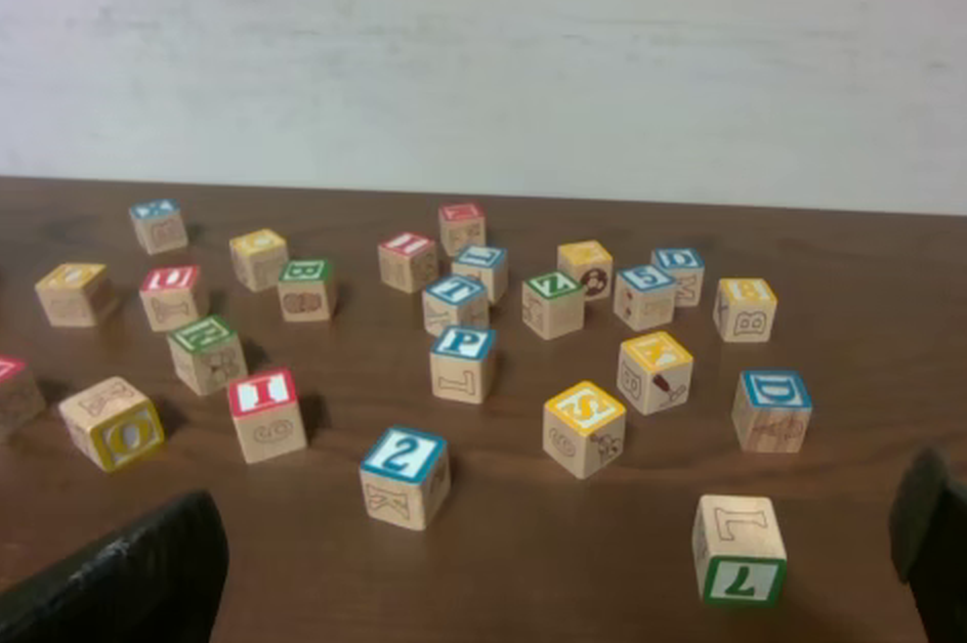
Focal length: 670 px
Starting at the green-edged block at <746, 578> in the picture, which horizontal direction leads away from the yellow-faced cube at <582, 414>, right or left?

right

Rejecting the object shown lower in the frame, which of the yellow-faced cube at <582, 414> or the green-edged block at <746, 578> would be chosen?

the yellow-faced cube

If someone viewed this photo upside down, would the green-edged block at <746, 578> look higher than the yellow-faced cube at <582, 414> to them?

yes

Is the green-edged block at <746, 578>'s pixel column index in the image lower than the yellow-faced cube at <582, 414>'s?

no

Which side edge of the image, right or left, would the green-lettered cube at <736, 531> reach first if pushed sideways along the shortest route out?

right

